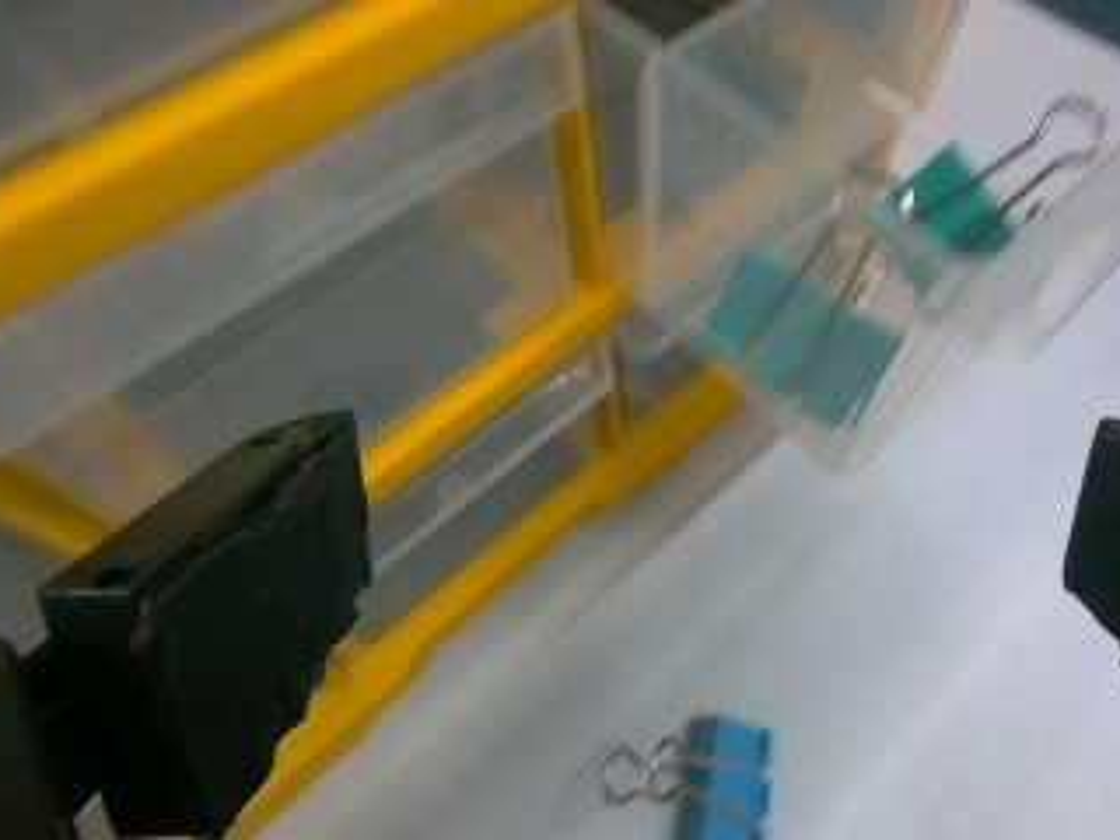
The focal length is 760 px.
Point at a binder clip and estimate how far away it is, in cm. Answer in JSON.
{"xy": [701, 775], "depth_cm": 24.3}
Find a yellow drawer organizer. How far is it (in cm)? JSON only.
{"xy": [372, 148], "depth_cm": 11.9}
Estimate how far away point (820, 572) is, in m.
0.288
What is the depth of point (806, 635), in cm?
27.7
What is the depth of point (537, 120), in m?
0.135
